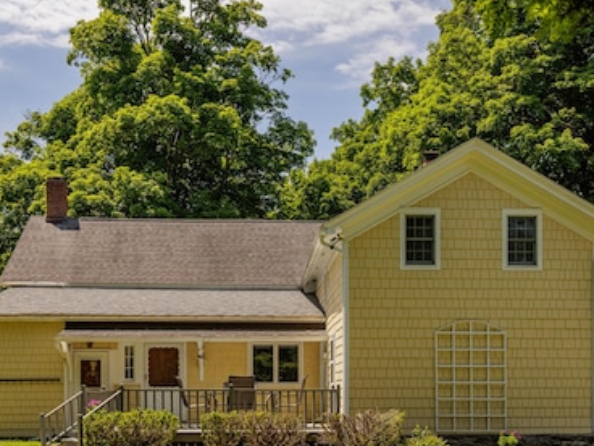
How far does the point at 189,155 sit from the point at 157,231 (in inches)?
431

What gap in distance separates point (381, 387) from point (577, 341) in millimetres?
4439

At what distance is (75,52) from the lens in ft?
127

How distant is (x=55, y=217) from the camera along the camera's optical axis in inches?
984

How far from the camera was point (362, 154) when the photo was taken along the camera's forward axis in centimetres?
3553

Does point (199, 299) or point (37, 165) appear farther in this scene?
point (37, 165)

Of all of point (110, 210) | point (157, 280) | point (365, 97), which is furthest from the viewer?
point (365, 97)

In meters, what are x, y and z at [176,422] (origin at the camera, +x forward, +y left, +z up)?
(14.77, 2.36, -3.91)

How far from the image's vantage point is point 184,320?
64.8ft

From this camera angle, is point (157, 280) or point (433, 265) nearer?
point (433, 265)

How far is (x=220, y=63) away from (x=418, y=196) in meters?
22.7

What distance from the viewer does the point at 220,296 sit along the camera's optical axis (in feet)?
70.2

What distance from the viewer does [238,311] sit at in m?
19.7

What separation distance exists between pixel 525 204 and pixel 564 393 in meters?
4.25

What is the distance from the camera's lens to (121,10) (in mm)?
38476

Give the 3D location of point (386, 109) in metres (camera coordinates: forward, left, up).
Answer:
(38.61, -4.47, 5.66)

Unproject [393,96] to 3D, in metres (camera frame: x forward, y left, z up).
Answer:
(38.33, -4.75, 6.25)

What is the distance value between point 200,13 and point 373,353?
27520mm

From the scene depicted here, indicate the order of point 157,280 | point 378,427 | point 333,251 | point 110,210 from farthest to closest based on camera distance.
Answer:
point 110,210 > point 157,280 > point 333,251 > point 378,427

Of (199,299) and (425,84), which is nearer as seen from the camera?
(199,299)

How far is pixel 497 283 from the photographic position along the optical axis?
55.1ft

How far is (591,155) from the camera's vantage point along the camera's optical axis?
25.9 metres

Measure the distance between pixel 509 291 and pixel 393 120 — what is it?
16.3 m
